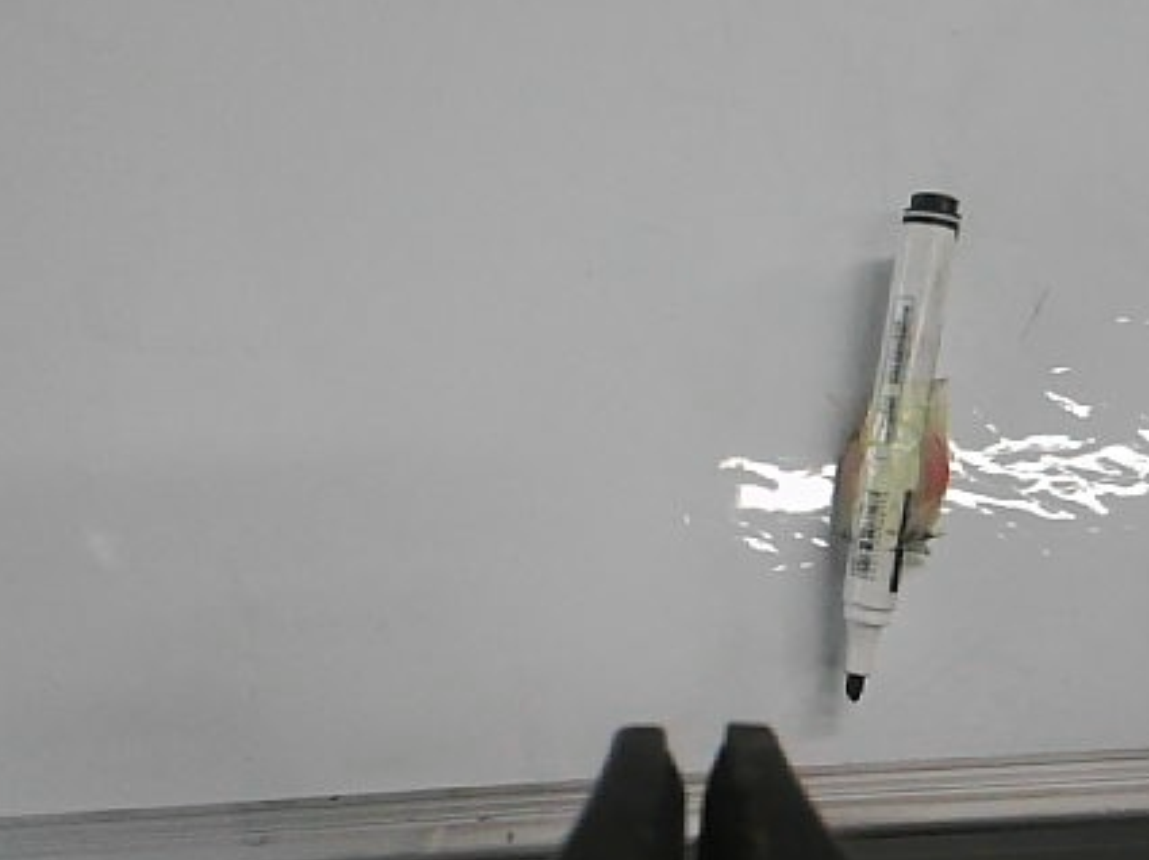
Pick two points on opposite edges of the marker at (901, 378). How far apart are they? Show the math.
Physical size ≈ 13.3 cm
Edges: (862, 692), (925, 193)
Size in the image = √((925 - 862)² + (692 - 193)²) = 503 px
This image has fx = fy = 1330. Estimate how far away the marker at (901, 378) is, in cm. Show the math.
Distance from the camera = focal length · physical size / size in the image = 1330 · 13.3 / 503 = 35.2 cm
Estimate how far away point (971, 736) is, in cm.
37.8
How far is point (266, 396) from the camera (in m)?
0.370
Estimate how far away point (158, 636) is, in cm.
36.6
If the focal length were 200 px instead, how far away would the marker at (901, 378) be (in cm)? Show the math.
Distance from the camera = focal length · physical size / size in the image = 200 · 13.3 / 503 = 5.3 cm
